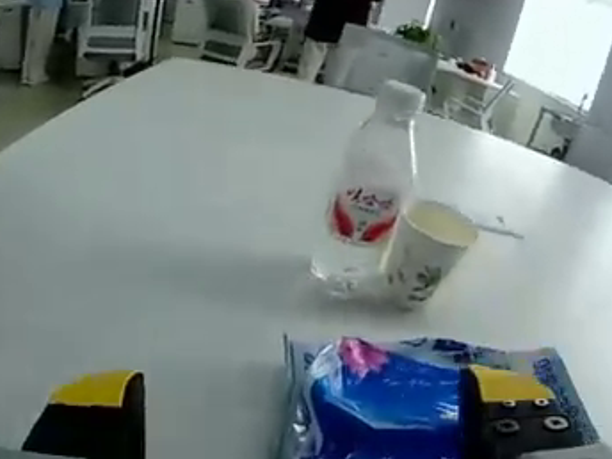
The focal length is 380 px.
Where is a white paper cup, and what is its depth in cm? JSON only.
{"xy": [410, 271], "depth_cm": 29.3}
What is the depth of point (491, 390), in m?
0.083
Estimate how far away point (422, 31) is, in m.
3.266
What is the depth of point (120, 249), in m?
0.297
